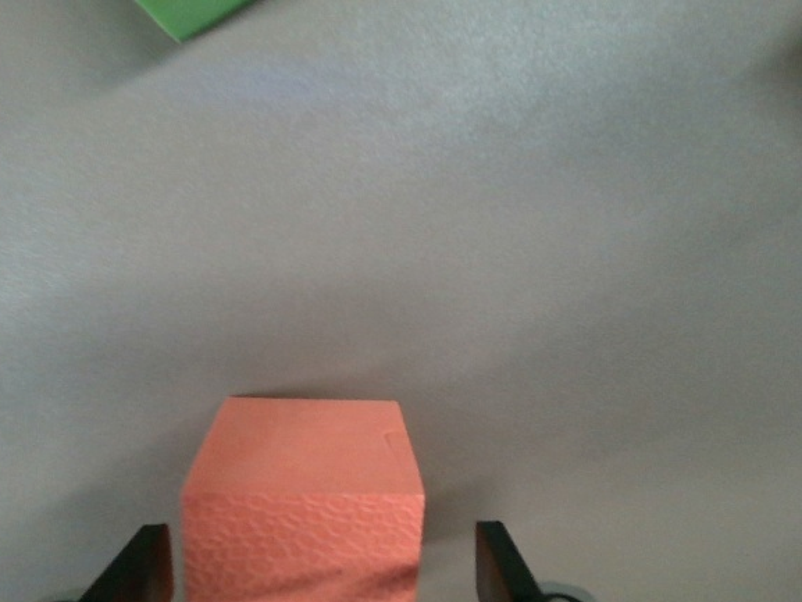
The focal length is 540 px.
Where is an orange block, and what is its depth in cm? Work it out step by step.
Location: (303, 499)
Edges: (184, 532), (420, 532)
Size in pixels = 420 - 184 = 236 px
Real size: about 5.5 cm
Distance from the camera = focal length * real size / size in pixels = 540 * 5.5 / 236 = 12.6 cm
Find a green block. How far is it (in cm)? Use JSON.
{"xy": [195, 21], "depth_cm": 14.8}
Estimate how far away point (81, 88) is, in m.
0.16
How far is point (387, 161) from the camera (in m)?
0.17
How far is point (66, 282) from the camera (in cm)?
17.2
